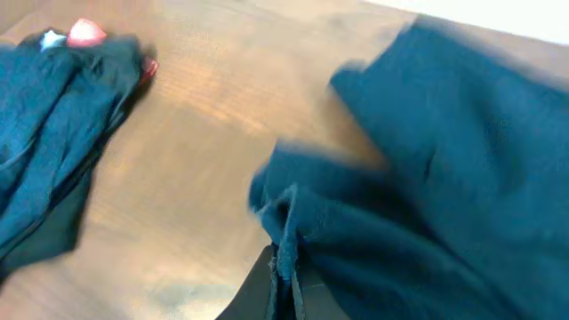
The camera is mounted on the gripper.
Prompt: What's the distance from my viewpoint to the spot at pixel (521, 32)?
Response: Around 46.7 cm.

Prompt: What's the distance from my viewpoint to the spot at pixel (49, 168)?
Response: Around 32.5 cm.

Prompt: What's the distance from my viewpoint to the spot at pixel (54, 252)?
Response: Around 30.4 cm.

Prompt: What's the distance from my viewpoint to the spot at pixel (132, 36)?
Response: Around 48.3 cm.

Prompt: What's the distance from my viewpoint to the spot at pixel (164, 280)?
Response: Around 30.2 cm.

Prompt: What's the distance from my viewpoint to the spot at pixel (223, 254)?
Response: Around 31.4 cm.

